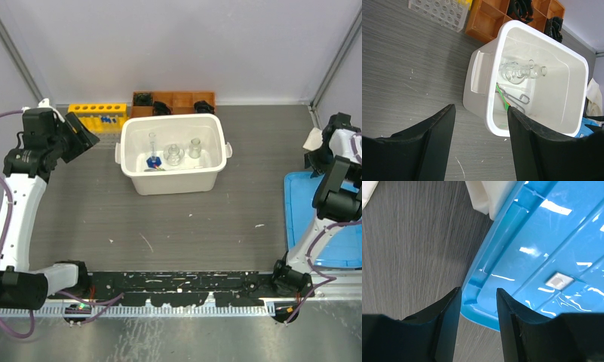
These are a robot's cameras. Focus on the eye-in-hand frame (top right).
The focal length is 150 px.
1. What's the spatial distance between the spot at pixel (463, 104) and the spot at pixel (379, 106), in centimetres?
~20.4 cm.
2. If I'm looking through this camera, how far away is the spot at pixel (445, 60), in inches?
~15.8 in.
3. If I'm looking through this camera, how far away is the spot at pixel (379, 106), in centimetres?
~33.2 cm.
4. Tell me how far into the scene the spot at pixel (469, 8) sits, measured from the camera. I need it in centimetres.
~41.7 cm.
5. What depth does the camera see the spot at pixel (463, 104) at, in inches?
~17.1 in.
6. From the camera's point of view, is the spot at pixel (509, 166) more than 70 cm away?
No.
